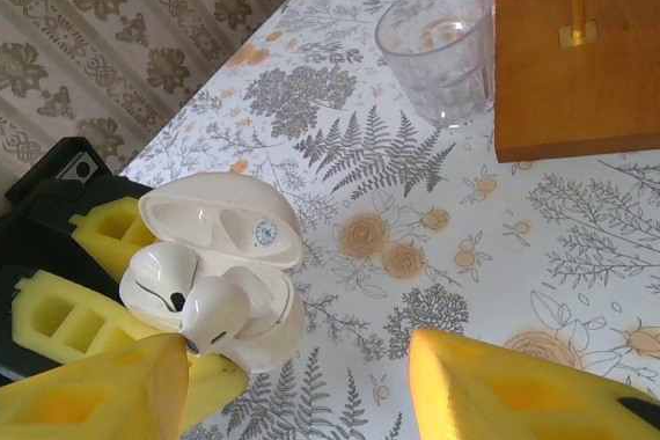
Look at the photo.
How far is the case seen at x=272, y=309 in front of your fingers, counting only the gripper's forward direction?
Approx. 1.3 cm.
